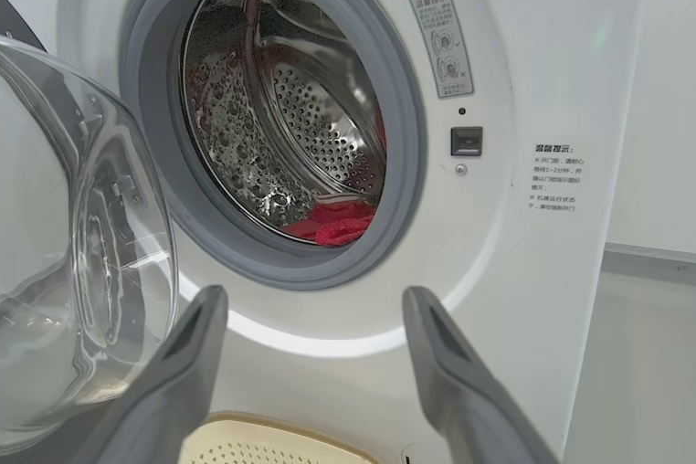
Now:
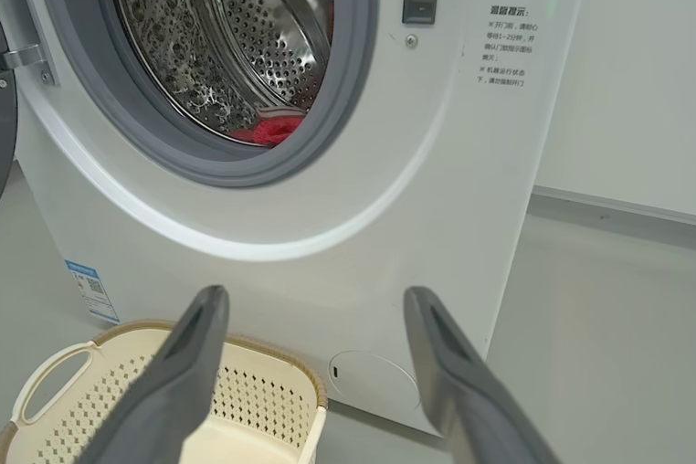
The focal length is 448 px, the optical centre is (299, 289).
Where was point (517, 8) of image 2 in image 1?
[561, 146]
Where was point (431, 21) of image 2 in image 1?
[478, 153]
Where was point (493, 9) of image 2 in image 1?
[538, 147]
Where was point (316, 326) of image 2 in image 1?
[385, 415]
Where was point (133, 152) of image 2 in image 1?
[208, 259]
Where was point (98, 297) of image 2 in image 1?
hidden
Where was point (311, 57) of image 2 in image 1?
[361, 141]
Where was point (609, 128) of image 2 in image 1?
[676, 182]
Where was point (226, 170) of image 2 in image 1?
[293, 276]
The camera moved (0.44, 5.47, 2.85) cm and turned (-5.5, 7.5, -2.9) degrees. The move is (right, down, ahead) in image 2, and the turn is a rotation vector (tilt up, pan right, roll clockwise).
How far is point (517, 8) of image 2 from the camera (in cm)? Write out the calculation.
Same point in image 1: (561, 146)
Lens distortion: small
With the camera's turn undone = (561, 146) rotated by (5.5, -7.5, 2.9) degrees = (502, 120)
Disparity in y = 120 - 8 = 112 px
Pixels from centre = 120 - 289 = -169 px
Depth = (focal length × move down - pixels from centre × move ahead) / disparity = (448 × 5.47 - (-169) × 2.85) / 112 = (2450.56 - (-481.65)) / 112 = 2932.21 / 112 = 26.2 cm
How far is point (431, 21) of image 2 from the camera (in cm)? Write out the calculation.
Same point in image 1: (478, 153)
Lens distortion: small
With the camera's turn undone = (478, 153) rotated by (5.5, -7.5, 2.9) degrees = (425, 119)
Disparity in y = 119 - 21 = 98 px
Pixels from centre = 119 - 289 = -170 px
Depth = (focal length × move down - pixels from centre × move ahead) / disparity = (448 × 5.47 - (-170) × 2.85) / 98 = (2450.56 - (-484.5)) / 98 = 2935.06 / 98 = 29.9 cm
